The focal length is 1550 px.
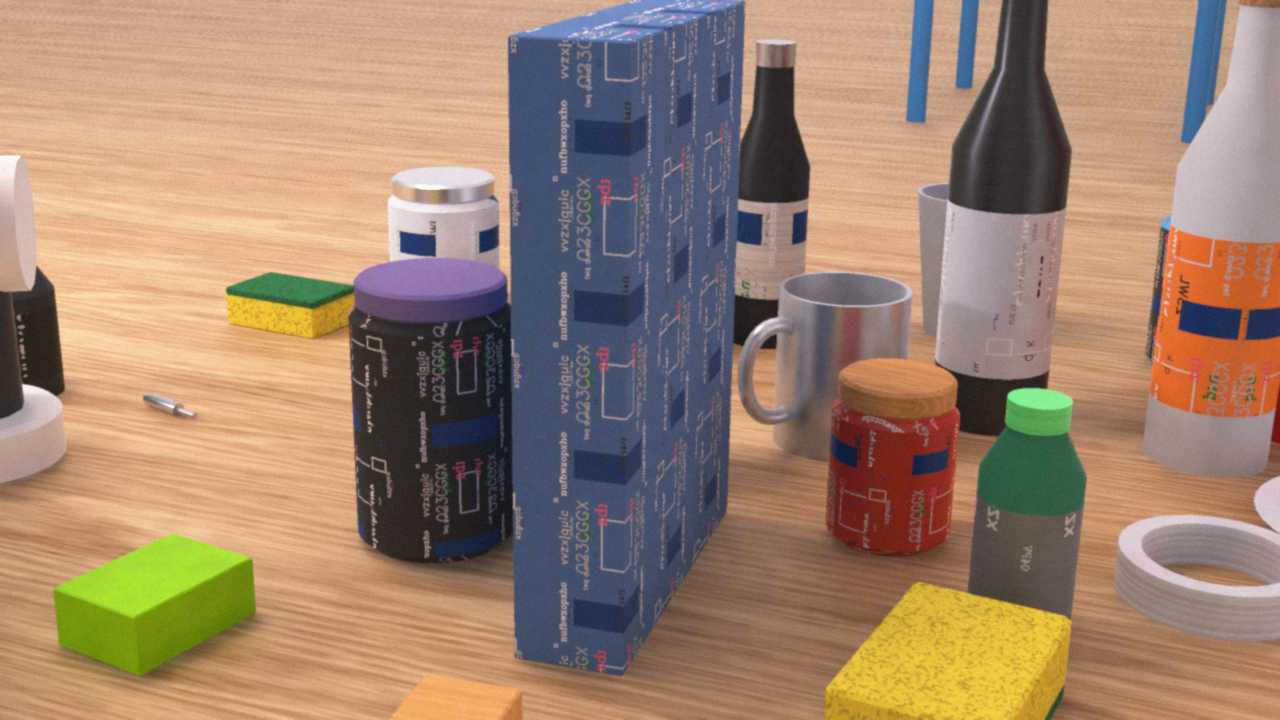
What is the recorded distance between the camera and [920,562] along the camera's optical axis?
840 millimetres

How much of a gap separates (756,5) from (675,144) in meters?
3.33

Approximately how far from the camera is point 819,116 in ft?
7.45

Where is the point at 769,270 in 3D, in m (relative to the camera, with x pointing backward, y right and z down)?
(-1.179, 0.099, -0.068)

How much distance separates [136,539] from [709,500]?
31.6 centimetres

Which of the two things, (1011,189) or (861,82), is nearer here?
(1011,189)

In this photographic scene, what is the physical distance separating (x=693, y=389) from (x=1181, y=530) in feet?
0.92

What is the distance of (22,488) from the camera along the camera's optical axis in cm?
91.8

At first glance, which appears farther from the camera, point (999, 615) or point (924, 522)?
point (924, 522)

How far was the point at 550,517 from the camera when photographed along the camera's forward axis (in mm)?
705

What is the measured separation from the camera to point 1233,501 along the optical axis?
0.93 m

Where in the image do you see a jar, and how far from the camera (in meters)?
(432, 408), 0.796 meters

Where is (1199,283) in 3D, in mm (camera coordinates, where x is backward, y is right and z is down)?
(-936, 338, -46)

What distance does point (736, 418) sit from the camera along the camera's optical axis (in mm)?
1050

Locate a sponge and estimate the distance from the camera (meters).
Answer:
(290, 305), 1.204 meters

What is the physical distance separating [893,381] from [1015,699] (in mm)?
243

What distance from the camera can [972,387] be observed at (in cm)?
102.0

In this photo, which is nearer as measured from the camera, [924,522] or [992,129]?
[924,522]

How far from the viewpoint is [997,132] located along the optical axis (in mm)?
973
